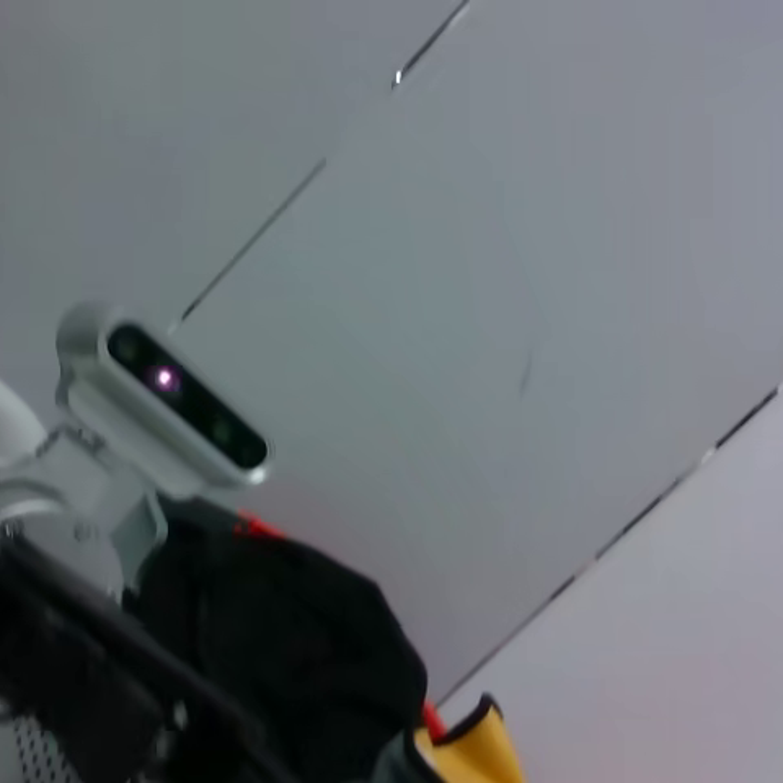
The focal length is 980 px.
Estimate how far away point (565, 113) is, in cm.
77.6
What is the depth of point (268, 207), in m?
0.79
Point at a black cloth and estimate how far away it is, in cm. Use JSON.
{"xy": [299, 637], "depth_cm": 66.8}
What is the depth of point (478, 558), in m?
0.90
